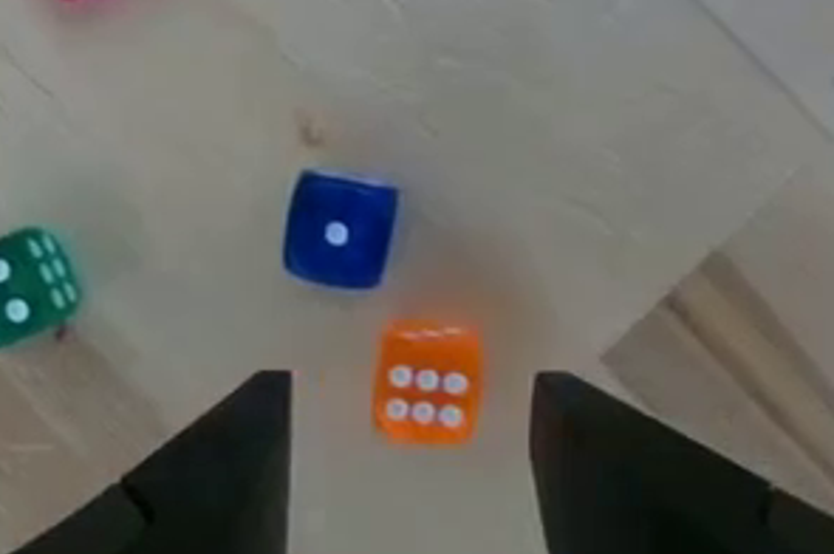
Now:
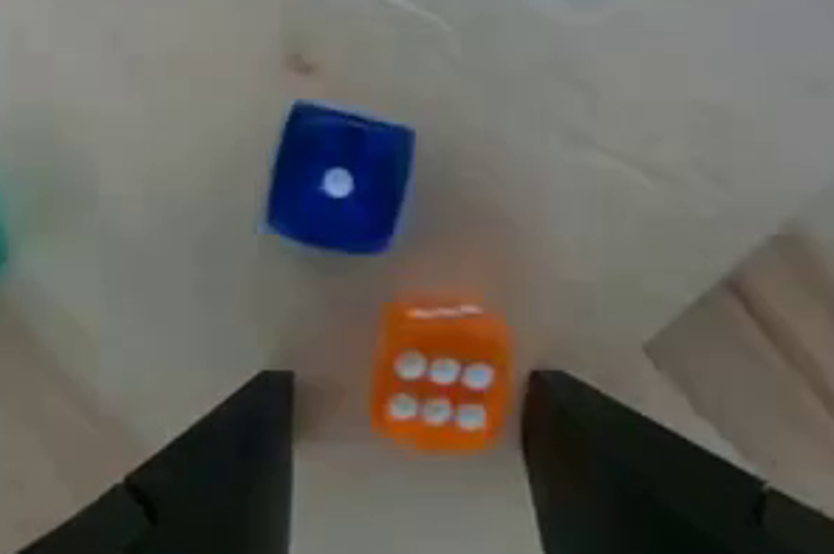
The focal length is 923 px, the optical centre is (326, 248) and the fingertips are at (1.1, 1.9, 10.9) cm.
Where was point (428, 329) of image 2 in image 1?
[415, 347]
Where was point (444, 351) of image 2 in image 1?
[427, 364]
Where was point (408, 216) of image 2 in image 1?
[395, 258]
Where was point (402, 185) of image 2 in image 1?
[389, 233]
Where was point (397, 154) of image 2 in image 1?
[384, 209]
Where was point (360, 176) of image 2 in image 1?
[355, 228]
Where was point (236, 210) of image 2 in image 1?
[262, 255]
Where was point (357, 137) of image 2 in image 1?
[351, 197]
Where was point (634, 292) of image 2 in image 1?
[591, 312]
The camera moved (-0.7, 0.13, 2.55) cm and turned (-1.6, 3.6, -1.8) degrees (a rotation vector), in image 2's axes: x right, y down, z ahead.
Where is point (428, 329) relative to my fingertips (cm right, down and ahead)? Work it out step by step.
Match in image 1: (415, 347)
Lens distortion: small
Corrected for the turn = (415, 347) rotated by (1.6, -3.6, 1.8) degrees = (354, 322)
Disparity in x = 354 − 428 = -74 px
Pixels from centre = 354 − 326 = 28 px
Depth = (focal length × move right − pixels from centre × move ahead) / disparity = (923 × (-0.7) − 28 × 2.55) / (-74) = (-646.1 − 71.4) / (-74) = -717.5 / (-74) = 9.7 cm
Right of the camera = (x − centre x) × depth / focal length = (428 − 326) × 9.7 / 923 = 1.1 cm
Down from the camera = (y − centre y) × depth / focal length = (329 − 248) × 9.7 / 923 = 0.9 cm
Offset = (right, down, depth) − fingertips = (1.1, 0.9, 9.7) − (1.1, 1.9, 10.9) = (0.0, -1.0, -1.2) cm
Between the fingers? maybe
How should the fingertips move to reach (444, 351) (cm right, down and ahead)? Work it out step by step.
Match in image 1: (427, 364)
Lens distortion: small
Corrected for the turn = (427, 364) rotated by (1.6, -3.6, 1.8) degrees = (365, 340)
Disparity in x = 365 − 444 = -79 px
Pixels from centre = 365 − 326 = 39 px
Depth = (focal length × move right − pixels from centre × move ahead) / disparity = (923 × (-0.7) − 39 × 2.55) / (-79) = (-646.1 − 99.45) / (-79) = -745.55 / (-79) = 9.4 cm
Right of the camera = (x − centre x) × depth / focal length = (444 − 326) × 9.4 / 923 = 1.2 cm
Down from the camera = (y − centre y) × depth / focal length = (351 − 248) × 9.4 / 923 = 1.0 cm
Offset = (right, down, depth) − fingertips = (1.2, 1.0, 9.4) − (1.1, 1.9, 10.9) = (0.1, -0.9, -1.5) cm
Between the fingers? maybe
